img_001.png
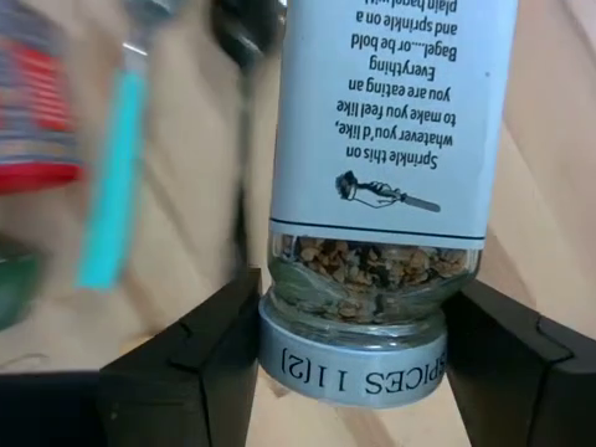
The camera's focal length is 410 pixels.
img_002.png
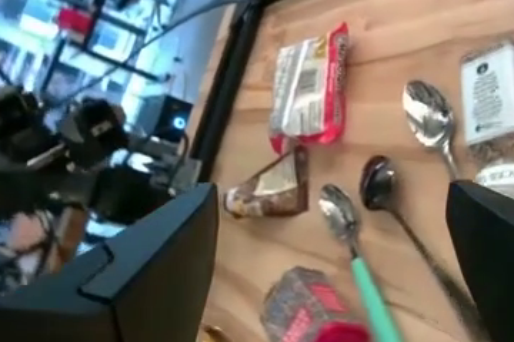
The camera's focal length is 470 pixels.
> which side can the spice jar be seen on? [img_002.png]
Right
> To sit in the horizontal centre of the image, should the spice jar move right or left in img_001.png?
Left
